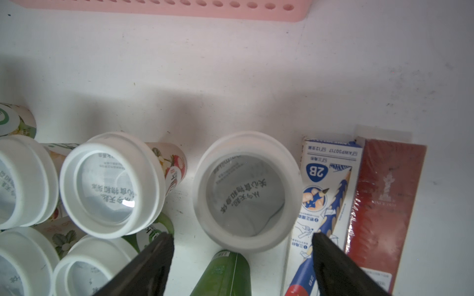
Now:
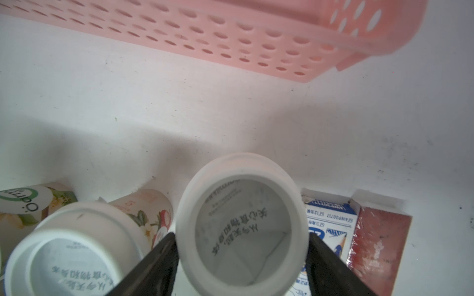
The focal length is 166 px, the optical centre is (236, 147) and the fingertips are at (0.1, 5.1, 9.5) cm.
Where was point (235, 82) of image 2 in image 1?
[231, 33]
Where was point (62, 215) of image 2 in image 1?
[95, 138]
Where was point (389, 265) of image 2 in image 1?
[402, 199]
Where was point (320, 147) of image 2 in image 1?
[320, 86]
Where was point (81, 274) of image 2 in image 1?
[112, 189]
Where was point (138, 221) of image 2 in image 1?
[154, 152]
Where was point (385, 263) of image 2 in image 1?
[398, 196]
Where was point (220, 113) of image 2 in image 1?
[220, 66]
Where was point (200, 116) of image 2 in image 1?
[202, 71]
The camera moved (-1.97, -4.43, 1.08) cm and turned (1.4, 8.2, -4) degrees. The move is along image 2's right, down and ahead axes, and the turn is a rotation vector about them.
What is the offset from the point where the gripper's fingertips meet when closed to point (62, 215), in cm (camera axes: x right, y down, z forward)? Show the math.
In image 1: (95, 138)
Lens distortion: small
Without the rotation = (95, 138) rotated by (-1.4, -8.2, 4) degrees = (49, 129)
Shift in y = 129 - 215 = -86 px
Pixels from centre = 129 - 147 = -18 px
Depth = (focal length · move down - pixels from centre · move ahead) / shift = (166 · (-4.43) - (-18) · 1.08) / (-86) = (-735.38 - (-19.44)) / (-86) = -715.94 / (-86) = 8.3 cm
Right of the camera ≈ -8.8 cm
Down from the camera ≈ 3.2 cm
From the fingertips = (right, down, depth) - fingertips = (-8.8, 3.2, 8.3) - (0.1, 5.1, 9.5) = (-8.9, -1.9, -1.2) cm
Between the fingers? no
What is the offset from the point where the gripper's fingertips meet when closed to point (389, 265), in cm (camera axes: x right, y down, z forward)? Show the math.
In image 1: (402, 199)
Lens distortion: small
Without the rotation = (402, 199) rotated by (-1.4, -8.2, 4) degrees = (358, 207)
Shift in y = 207 - 265 = -58 px
Pixels from centre = 207 - 147 = 60 px
Depth = (focal length · move down - pixels from centre · move ahead) / shift = (166 · (-4.43) - 60 · 1.08) / (-58) = (-735.38 - 64.8) / (-58) = -800.18 / (-58) = 13.8 cm
Right of the camera ≈ 12.7 cm
Down from the camera ≈ 9.2 cm
From the fingertips = (right, down, depth) - fingertips = (12.7, 9.2, 13.8) - (0.1, 5.1, 9.5) = (12.6, 4.1, 4.3) cm
Between the fingers? no
